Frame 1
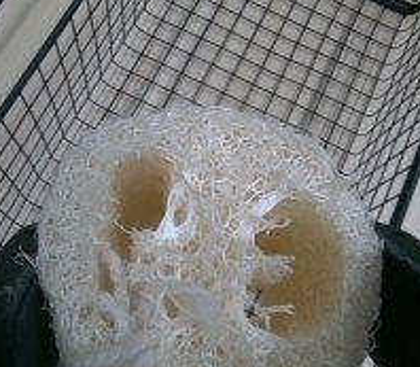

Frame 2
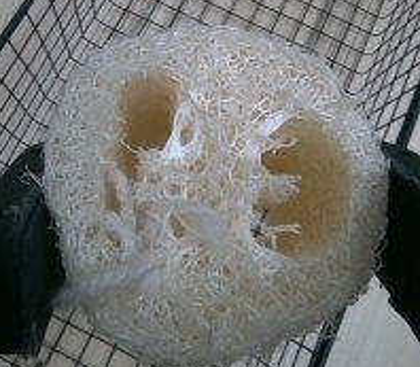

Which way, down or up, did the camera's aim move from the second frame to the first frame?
Up.

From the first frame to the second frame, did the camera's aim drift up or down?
Down.

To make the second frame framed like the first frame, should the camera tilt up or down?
Up.

